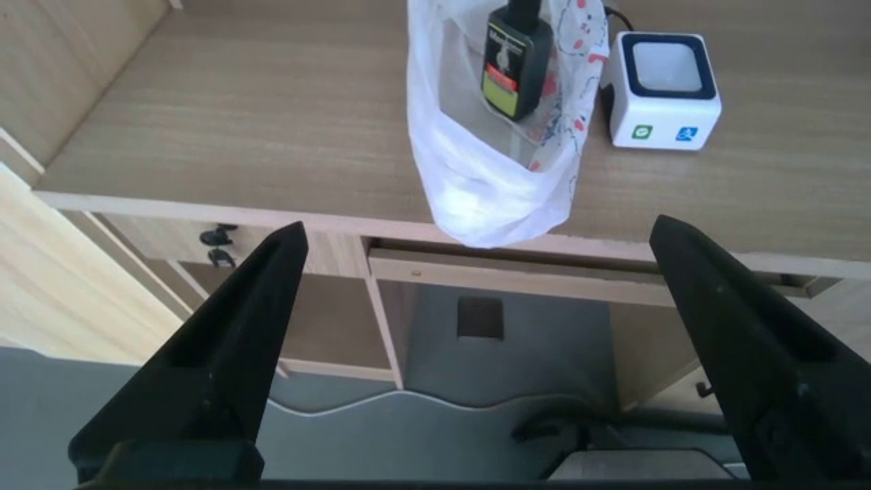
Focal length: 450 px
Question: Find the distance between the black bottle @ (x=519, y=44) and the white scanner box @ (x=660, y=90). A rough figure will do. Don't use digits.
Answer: Fifteen centimetres

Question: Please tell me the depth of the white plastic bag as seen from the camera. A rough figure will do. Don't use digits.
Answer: Thirty-three centimetres

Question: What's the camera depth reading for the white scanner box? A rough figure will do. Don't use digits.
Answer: Forty-three centimetres

